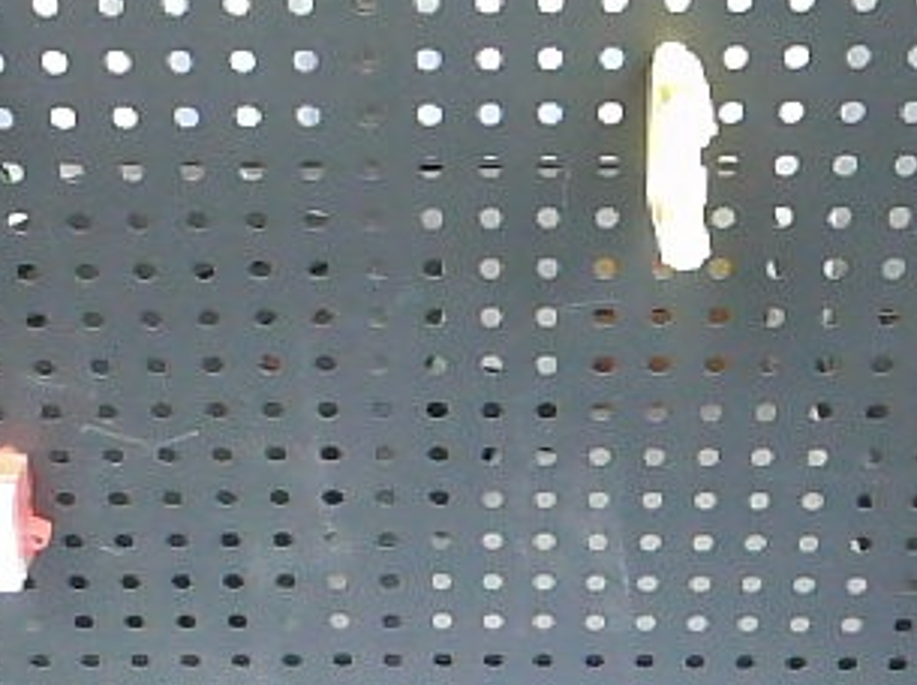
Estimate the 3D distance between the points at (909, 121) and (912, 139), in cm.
0.5
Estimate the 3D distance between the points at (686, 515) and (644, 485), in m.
0.02
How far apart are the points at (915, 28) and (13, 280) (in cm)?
25.0
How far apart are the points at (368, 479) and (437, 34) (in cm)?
14.1
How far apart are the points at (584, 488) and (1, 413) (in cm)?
17.1
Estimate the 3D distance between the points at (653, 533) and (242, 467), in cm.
12.5
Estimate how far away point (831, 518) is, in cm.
44.3
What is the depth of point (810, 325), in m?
0.41
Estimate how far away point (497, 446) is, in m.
0.43
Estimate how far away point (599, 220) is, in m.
0.40
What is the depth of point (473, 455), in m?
0.43
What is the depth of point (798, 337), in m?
0.41
